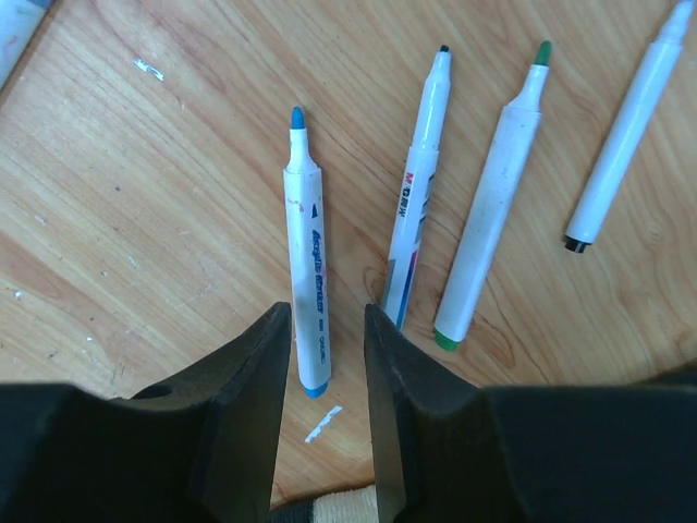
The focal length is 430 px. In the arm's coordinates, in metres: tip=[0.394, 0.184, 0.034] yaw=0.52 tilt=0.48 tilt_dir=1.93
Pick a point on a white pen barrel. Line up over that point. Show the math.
White pen barrel: pixel (659, 60)
Where the gripper would land: (326, 305)
Gap right in the picture ≈ 0.106 m
Gap up in the picture ≈ 0.082 m
Picture right, in the arm's axes = (cos(yaw), sin(yaw)) = (cos(0.52), sin(0.52)) = (0.868, 0.497)
Picture up, in the arm's axes = (-sin(yaw), cos(yaw)) = (-0.497, 0.868)
Move = gap right · picture right + gap up · picture up = 0.106 · (0.868, 0.497) + 0.082 · (-0.497, 0.868) = (0.051, 0.124) m
Goal = tip + move = (0.394, 0.184) + (0.051, 0.124) = (0.445, 0.308) m
Length of the move = √(0.051² + 0.124²) = 0.134 m
Lined up before the move (within 0.02 m)? 0.134 ≥ 0.02, so no
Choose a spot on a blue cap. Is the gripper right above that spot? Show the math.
Blue cap: pixel (313, 392)
Where the gripper would land: (326, 305)
Gap right in the picture ≈ -0.005 m
Gap up in the picture ≈ -0.040 m
Picture right, in the arm's axes = (cos(yaw), sin(yaw)) = (cos(0.52), sin(0.52)) = (0.868, 0.497)
Picture up, in the arm's axes = (-sin(yaw), cos(yaw)) = (-0.497, 0.868)
Move = gap right · picture right + gap up · picture up = -0.005 · (0.868, 0.497) + (-0.040) · (-0.497, 0.868) = (0.016, -0.037) m
Goal = tip + move = (0.394, 0.184) + (0.016, -0.037) = (0.410, 0.147) m
Length of the move = √(0.016² + (-0.037)²) = 0.040 m
Lined up (within 0.02 m)? 0.040 ≥ 0.02, so no
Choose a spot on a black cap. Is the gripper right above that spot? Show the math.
Black cap: pixel (574, 245)
Where the gripper would land: (326, 305)
Gap right in the picture ≈ 0.092 m
Gap up in the picture ≈ 0.020 m
Picture right, in the arm's axes = (cos(yaw), sin(yaw)) = (cos(0.52), sin(0.52)) = (0.868, 0.497)
Picture up, in the arm's axes = (-sin(yaw), cos(yaw)) = (-0.497, 0.868)
Move = gap right · picture right + gap up · picture up = 0.092 · (0.868, 0.497) + 0.020 · (-0.497, 0.868) = (0.070, 0.063) m
Goal = tip + move = (0.394, 0.184) + (0.070, 0.063) = (0.464, 0.247) m
Length of the move = √(0.070² + 0.063²) = 0.094 m
Lined up (within 0.02 m)? 0.094 ≥ 0.02, so no
